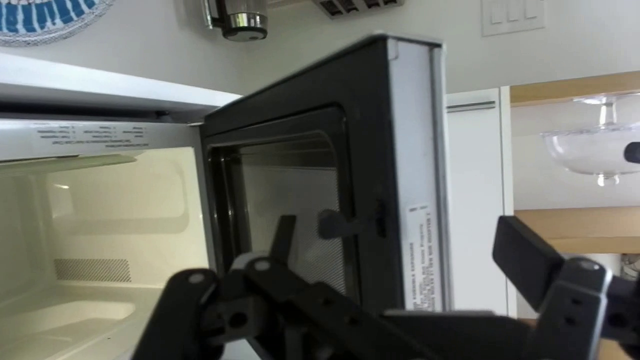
Measured from the camera, the spot at <570, 57> is 1.002m away.
As far as I can tell, the spot at <499, 118> is 0.787m from the camera.
The spot at <620, 329> lies at roughly 0.113m from the camera.
In camera coordinates, the spot at <465, 37> has a depth of 1.071m.
The range from the camera to the spot at <469, 15> is 1.063m.
